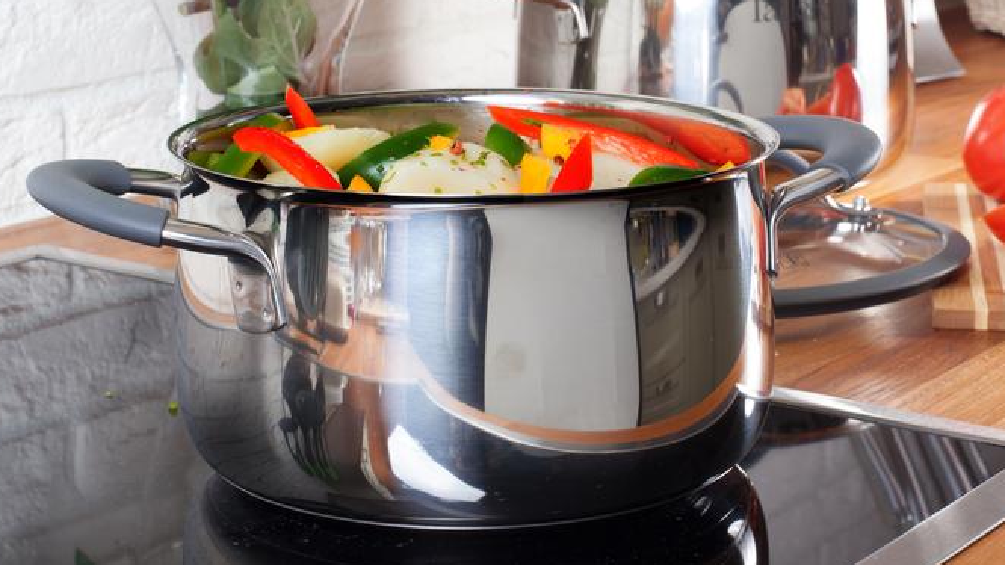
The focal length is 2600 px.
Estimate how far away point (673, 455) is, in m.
1.046
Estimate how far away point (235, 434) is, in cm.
105.2
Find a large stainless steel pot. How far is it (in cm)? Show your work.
Location: (469, 321)
Edge pixels: (46, 206), (771, 314)
Span in the image = sqrt((771 - 46)**2 + (314 - 206)**2) = 733 px
Real span ~ 29.0 cm
Depth = focal length * real span / span in the image = 2600 * 29.0 / 733 = 102.9 cm
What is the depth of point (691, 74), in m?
1.366
